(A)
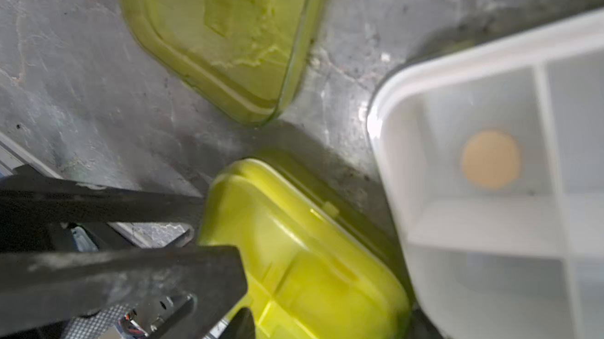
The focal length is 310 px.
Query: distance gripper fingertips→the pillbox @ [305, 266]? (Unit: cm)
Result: 2.0 cm
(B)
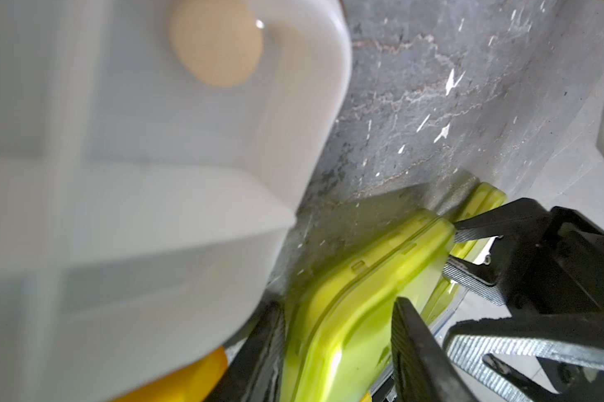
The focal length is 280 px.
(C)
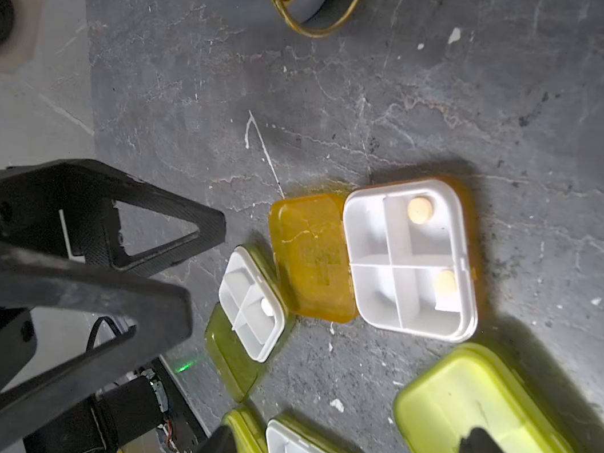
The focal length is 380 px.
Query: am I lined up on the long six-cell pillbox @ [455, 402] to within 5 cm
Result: no
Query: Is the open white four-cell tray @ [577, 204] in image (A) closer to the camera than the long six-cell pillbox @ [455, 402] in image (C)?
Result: yes
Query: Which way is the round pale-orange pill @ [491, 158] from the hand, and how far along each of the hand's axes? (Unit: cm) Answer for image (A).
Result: 3.6 cm right, 5.3 cm up, 0.1 cm forward
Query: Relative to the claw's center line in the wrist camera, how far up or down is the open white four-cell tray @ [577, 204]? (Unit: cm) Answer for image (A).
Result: 4.8 cm up
